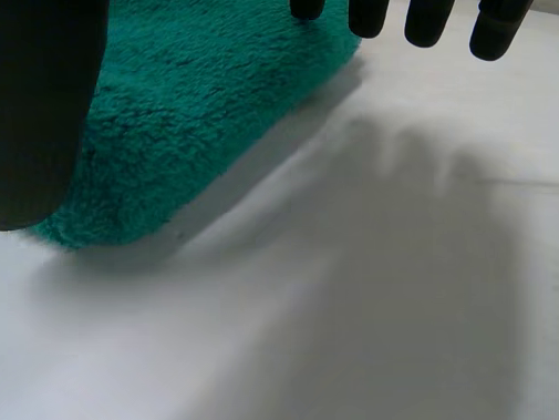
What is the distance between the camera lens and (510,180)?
0.305 metres

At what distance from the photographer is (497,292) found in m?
0.244

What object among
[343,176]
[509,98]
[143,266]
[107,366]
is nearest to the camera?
[107,366]

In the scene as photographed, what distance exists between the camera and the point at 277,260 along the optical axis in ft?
0.853

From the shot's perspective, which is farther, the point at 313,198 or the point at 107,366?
the point at 313,198

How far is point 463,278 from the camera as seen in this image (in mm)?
250

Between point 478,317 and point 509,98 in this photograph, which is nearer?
point 478,317

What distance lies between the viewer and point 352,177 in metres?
0.307

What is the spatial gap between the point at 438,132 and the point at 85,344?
28.6 cm

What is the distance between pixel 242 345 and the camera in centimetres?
22.5

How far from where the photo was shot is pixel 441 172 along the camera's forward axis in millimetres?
311

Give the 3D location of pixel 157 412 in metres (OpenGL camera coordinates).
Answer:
(-0.056, -0.093, -0.204)

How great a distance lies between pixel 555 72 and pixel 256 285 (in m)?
0.367

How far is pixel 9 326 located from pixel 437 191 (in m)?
0.270

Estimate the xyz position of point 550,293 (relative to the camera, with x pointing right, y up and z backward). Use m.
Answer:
(0.153, -0.047, -0.243)

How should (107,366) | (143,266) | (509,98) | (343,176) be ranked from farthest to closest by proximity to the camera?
(509,98), (343,176), (143,266), (107,366)

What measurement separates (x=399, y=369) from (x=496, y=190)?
0.508 ft

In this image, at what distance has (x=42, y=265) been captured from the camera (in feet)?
0.851

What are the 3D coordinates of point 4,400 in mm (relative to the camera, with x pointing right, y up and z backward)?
(-128, -89, -208)

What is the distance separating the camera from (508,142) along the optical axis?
1.099 ft

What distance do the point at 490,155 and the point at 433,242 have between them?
4.12 inches

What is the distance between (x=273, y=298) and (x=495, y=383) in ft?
0.385

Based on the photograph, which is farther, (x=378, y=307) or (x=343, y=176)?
(x=343, y=176)
